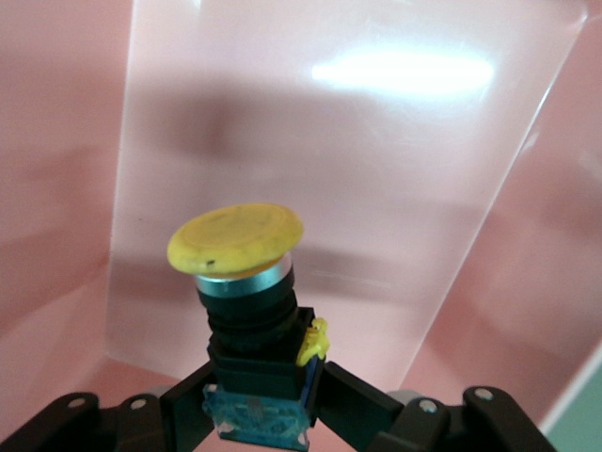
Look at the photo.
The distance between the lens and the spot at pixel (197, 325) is 26 centimeters.
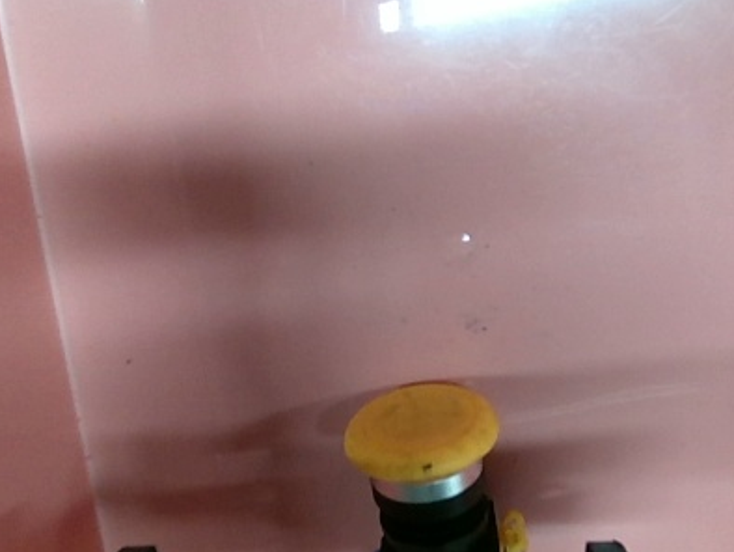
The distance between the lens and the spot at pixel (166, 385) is 20 centimeters.
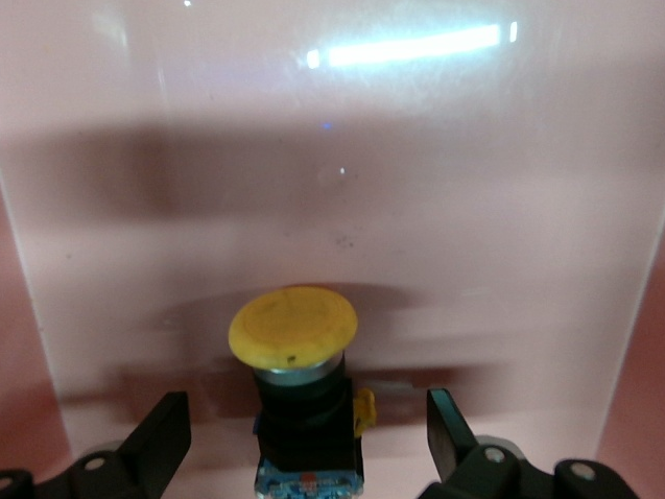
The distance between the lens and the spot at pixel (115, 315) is 15 centimeters.
